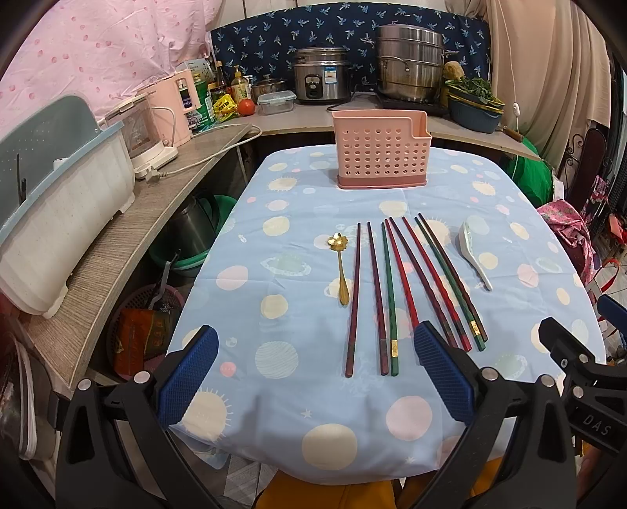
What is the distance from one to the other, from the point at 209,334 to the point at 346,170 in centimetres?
40.4

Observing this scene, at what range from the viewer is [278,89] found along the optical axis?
942 mm

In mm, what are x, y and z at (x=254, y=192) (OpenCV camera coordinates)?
(-128, -132, 490)

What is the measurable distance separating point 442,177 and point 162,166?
0.700 m

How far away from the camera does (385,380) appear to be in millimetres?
215

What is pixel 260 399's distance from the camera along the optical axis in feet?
0.695

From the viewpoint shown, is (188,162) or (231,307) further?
(188,162)

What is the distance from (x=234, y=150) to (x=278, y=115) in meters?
0.241

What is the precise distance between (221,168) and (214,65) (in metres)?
0.824

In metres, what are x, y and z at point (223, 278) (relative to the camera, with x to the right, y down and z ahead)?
(-0.132, 0.035, 0.332)

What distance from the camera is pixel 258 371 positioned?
235 mm

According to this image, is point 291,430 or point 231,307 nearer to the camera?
point 291,430

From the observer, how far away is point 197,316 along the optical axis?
289 millimetres

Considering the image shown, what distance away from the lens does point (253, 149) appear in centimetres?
83.1

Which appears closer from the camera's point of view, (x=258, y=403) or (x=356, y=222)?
(x=258, y=403)

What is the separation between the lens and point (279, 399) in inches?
8.34

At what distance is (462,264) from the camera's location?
303 millimetres

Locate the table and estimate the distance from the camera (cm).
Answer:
(274, 423), 19.4 cm
